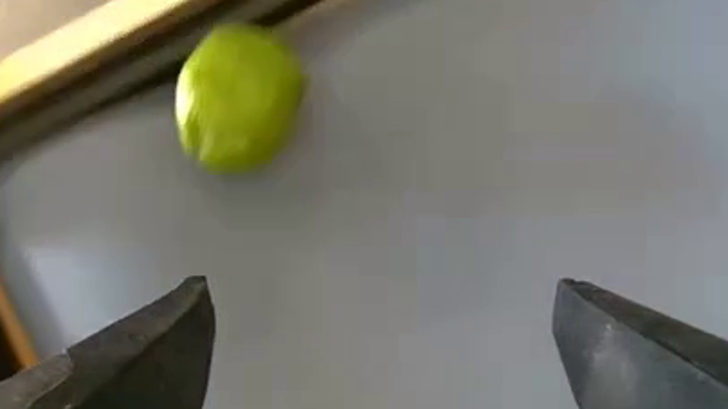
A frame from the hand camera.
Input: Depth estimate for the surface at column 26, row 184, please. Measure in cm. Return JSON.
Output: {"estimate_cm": 22.8}
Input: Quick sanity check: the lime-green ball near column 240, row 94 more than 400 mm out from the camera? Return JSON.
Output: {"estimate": false}
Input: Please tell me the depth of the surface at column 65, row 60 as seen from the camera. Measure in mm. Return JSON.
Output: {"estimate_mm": 220}
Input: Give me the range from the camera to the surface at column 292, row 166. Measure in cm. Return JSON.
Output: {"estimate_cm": 23.3}
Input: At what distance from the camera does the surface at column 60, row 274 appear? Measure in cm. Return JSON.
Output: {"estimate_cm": 22.9}
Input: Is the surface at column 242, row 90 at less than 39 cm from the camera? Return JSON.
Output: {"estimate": true}
